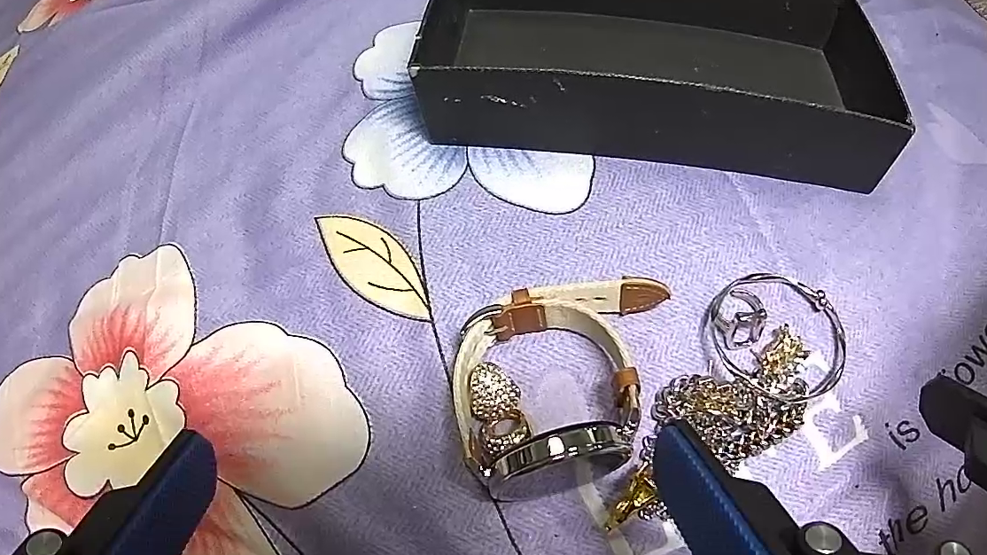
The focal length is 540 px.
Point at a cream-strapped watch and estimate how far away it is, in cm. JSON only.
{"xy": [571, 306], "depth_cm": 16.3}
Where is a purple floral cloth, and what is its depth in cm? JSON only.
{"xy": [149, 191], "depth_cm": 22.6}
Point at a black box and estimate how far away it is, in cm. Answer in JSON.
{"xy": [636, 54], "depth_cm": 22.5}
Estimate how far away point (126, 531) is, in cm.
7.1
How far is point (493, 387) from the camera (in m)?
0.159
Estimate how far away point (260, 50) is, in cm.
25.9
